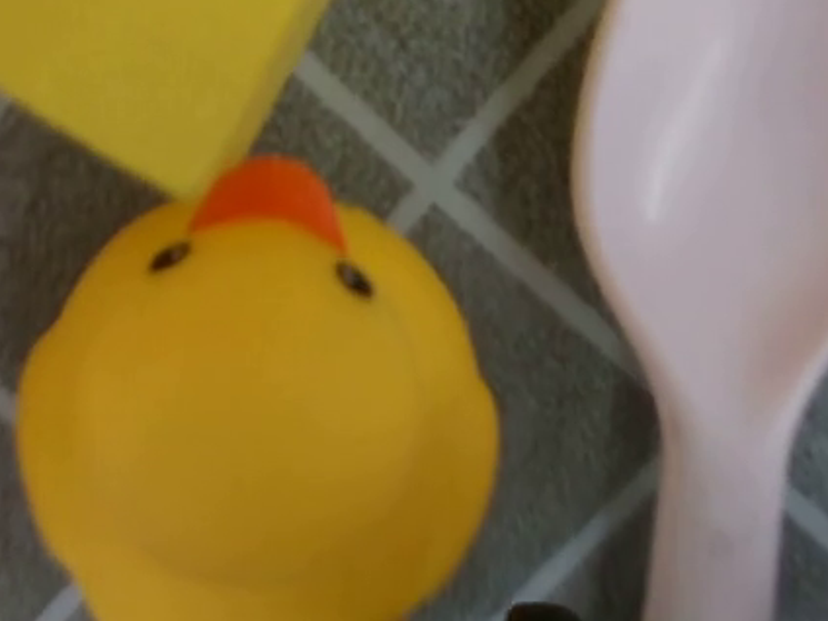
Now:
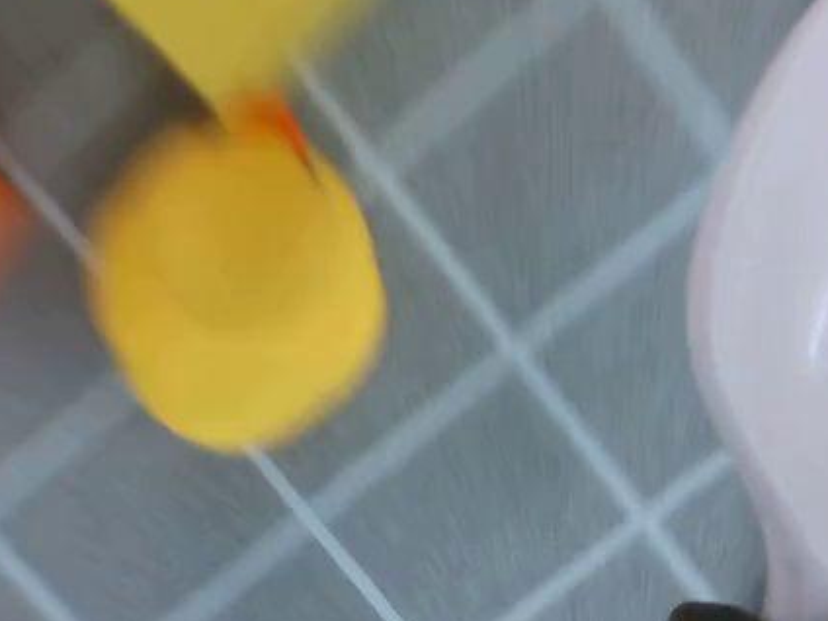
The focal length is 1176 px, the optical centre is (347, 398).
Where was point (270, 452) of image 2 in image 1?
out of view
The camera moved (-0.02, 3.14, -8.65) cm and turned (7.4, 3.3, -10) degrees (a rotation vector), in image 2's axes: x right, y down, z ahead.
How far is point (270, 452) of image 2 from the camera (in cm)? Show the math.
In image 1: out of view, so can't triangulate
Estimated depth ≈ 22.2 cm
